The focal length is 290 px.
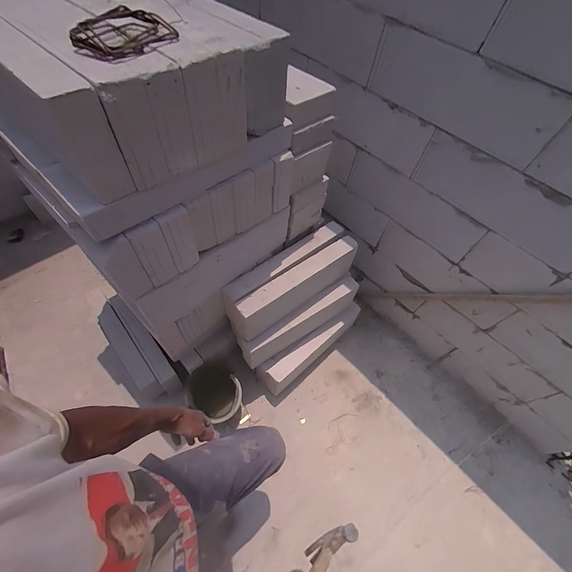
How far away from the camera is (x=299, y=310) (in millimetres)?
1256

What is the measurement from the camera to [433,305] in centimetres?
137.3

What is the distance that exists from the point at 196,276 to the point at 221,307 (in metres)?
0.235

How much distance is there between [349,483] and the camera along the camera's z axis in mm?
1250

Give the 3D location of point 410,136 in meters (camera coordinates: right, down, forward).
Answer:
(0.433, -0.520, 1.032)

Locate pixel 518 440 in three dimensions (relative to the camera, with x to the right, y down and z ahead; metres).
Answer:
(1.098, 0.731, 1.379)

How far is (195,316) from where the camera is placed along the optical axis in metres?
1.019

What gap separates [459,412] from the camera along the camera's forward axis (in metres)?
1.448

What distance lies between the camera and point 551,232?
0.892m

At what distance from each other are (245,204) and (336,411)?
105.3 cm

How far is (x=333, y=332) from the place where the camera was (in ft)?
4.600

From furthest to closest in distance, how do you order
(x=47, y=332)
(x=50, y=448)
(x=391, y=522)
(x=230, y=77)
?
(x=47, y=332) → (x=391, y=522) → (x=230, y=77) → (x=50, y=448)

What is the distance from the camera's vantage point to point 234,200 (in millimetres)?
839

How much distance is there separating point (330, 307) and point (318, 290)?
0.106m

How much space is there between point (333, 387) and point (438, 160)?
1073mm

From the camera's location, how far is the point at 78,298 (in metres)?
1.535

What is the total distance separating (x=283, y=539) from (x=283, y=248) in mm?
1132

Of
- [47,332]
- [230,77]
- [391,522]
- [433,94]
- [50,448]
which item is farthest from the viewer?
[47,332]

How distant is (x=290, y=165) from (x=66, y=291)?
4.608 feet

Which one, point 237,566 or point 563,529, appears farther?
point 563,529

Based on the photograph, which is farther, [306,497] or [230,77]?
[306,497]

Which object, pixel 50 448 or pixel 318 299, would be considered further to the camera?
pixel 318 299

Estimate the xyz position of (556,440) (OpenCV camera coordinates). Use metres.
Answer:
(1.171, 0.668, 1.264)
